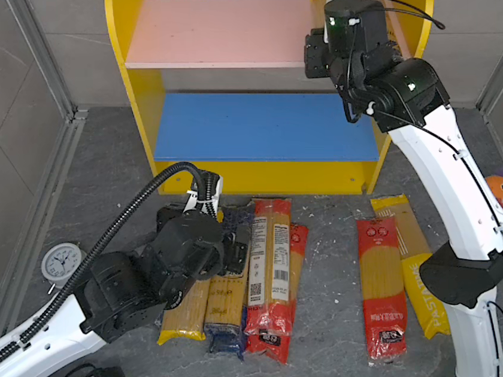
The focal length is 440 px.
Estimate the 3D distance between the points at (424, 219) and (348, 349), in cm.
35.5
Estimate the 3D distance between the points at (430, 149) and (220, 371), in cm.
58.1
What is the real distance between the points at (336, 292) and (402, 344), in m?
0.154
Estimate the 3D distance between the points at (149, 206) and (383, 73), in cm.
69.4
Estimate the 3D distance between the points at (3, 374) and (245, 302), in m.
0.483
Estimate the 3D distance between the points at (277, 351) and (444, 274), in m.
0.380
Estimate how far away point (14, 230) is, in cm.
104.3
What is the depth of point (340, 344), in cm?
83.4
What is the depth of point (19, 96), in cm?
101.8
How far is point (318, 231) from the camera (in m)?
0.986
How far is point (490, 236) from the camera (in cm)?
49.3
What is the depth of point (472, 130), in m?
1.196
